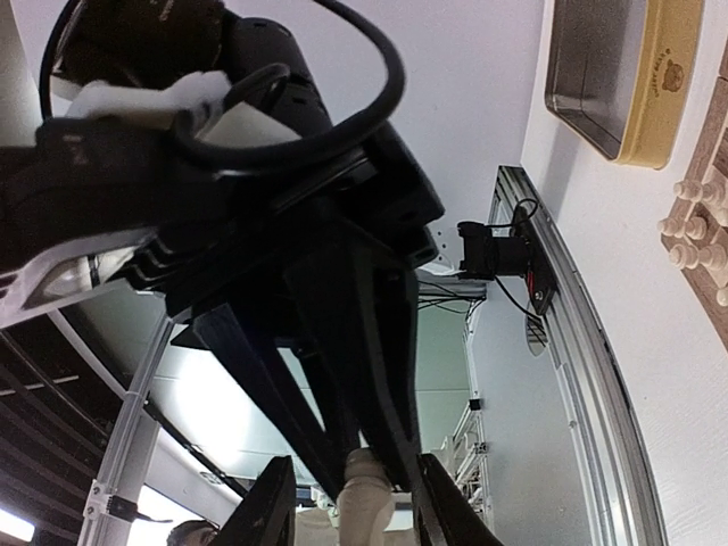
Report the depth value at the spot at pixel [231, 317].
11.0 cm
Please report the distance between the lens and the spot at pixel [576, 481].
38.2 cm
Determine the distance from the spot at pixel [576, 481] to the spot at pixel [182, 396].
249.4 cm
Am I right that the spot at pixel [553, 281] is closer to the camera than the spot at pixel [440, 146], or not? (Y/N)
Y
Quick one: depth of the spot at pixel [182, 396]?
235.0 cm
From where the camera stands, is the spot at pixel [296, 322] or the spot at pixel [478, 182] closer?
the spot at pixel [296, 322]
